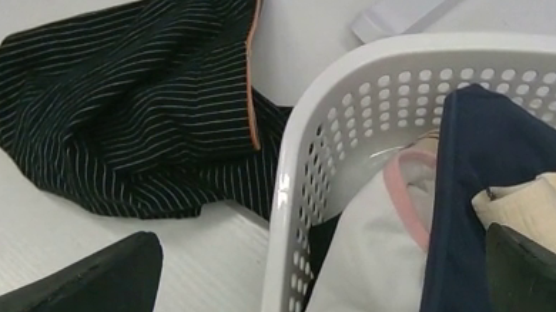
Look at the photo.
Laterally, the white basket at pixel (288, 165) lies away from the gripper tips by 2.0 centimetres left.
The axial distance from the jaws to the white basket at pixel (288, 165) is 10.1 centimetres.
